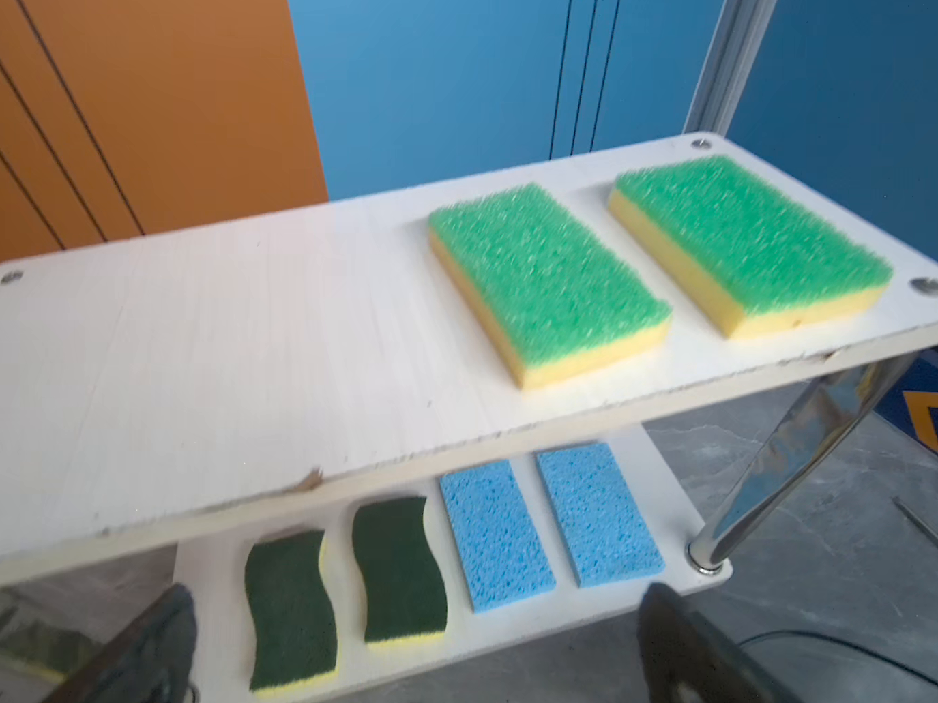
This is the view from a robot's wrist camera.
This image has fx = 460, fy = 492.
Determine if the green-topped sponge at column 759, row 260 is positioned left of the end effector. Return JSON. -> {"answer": false}
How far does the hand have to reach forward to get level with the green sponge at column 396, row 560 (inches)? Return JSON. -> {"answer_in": 8.8}
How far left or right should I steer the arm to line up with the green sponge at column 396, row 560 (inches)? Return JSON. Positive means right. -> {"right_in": -0.7}
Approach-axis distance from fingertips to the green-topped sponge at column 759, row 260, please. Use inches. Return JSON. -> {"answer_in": 5.4}
